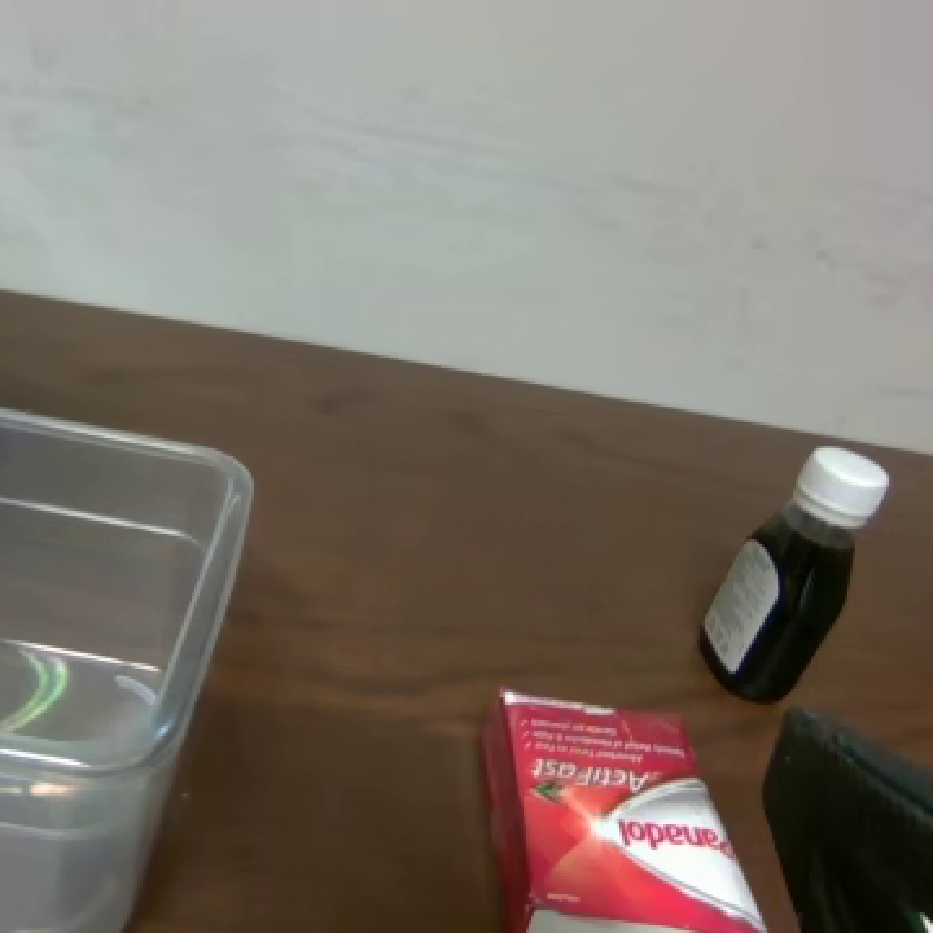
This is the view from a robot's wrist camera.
(1) How far must the arm move sideways so the gripper is aligned with the red ActiFast box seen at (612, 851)? [inches] No need to be exact.
Solution: right 3 inches
(2) distance from fingertips to the white cap? [inches] No need to be exact.
Solution: 12 inches
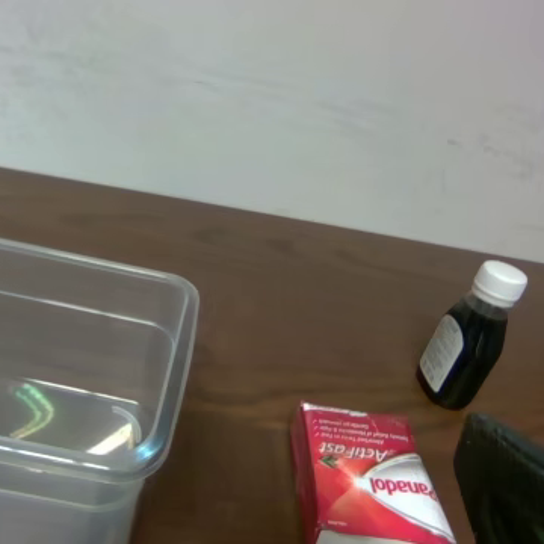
(3) How far must the arm move sideways so the gripper is aligned with the red ActiFast box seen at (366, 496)? [inches] No need to be exact.
Solution: right 3 inches
(4) distance from fingertips to the white cap? [inches] No need to be exact.
Solution: 12 inches
